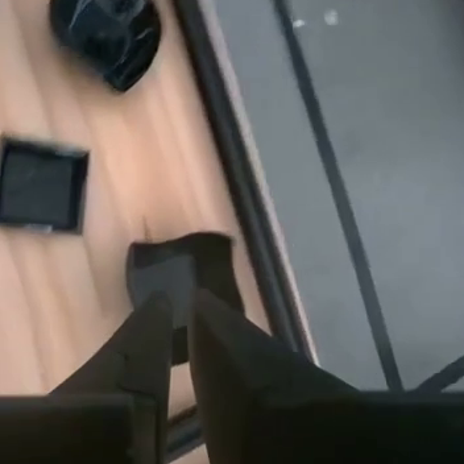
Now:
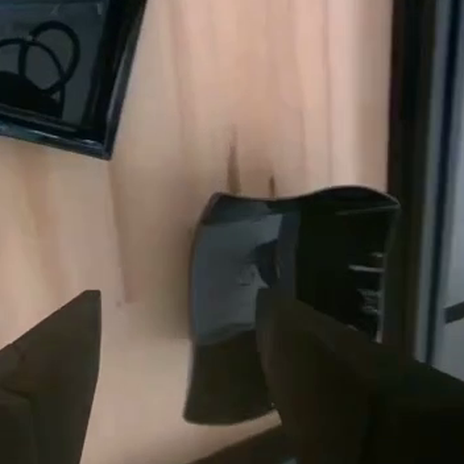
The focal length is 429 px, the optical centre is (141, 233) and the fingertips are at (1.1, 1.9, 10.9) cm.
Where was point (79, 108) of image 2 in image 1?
[65, 217]
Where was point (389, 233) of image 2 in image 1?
[233, 254]
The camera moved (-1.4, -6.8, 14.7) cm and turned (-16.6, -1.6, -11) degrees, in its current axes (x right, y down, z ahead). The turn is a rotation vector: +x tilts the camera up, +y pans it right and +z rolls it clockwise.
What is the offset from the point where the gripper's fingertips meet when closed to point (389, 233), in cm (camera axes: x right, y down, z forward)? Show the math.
Match in image 1: (233, 254)
Lens distortion: small
Corrected for the turn = (233, 254) rotated by (16.6, 1.6, 11) degrees = (254, 147)
Disparity in x = 254 - 389 = -135 px
Pixels from centre = 254 - 141 = 113 px
Depth = (focal length * move right - pixels from centre * move ahead) / disparity = (429 * (-1.4) - 113 * 14.7) / (-135) = (-600.6 - 1661.1) / (-135) = -2261.7 / (-135) = 16.8 cm
Right of the camera = (x - centre x) * depth / focal length = (389 - 141) * 16.8 / 429 = 9.7 cm
Down from the camera = (y - centre y) * depth / focal length = (233 - 233) * 16.8 / 429 = 0.0 cm
Offset = (right, down, depth) - fingertips = (9.7, 0.0, 16.8) - (1.1, 1.9, 10.9) = (8.6, -1.9, 5.9) cm
Would the fingertips close on that exact spot? no
